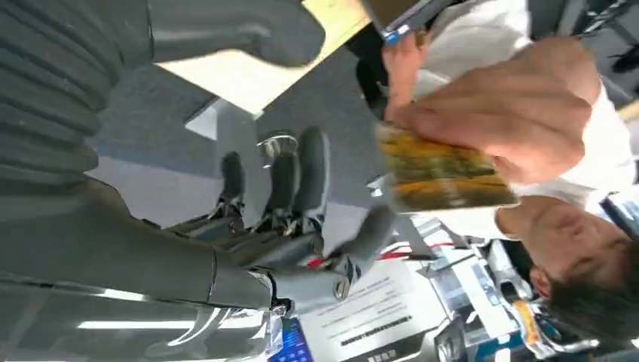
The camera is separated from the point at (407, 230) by 330.8 centimetres.
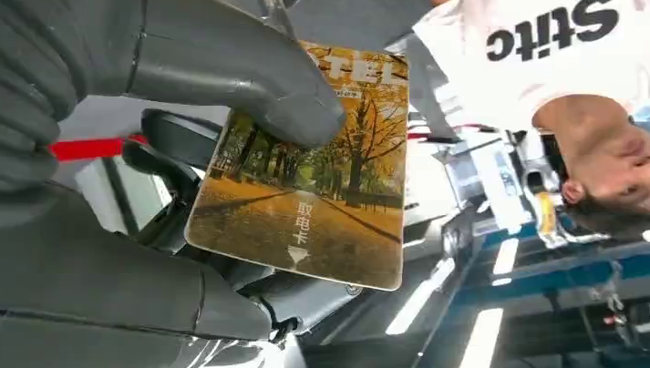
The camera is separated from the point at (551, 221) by 178.9 centimetres.
